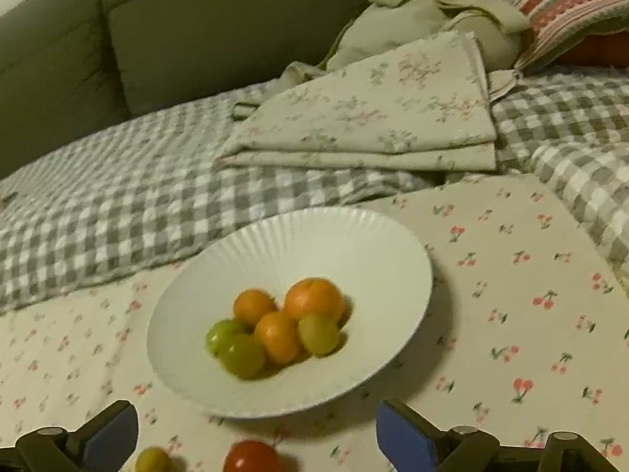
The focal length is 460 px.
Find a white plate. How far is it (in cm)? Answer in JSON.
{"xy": [365, 252], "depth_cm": 35.0}
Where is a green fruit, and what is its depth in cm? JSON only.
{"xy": [317, 330], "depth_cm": 29.7}
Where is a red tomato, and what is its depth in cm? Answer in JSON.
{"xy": [252, 467], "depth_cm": 24.0}
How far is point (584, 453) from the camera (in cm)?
7.2
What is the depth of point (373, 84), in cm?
52.4
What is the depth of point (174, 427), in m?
0.32
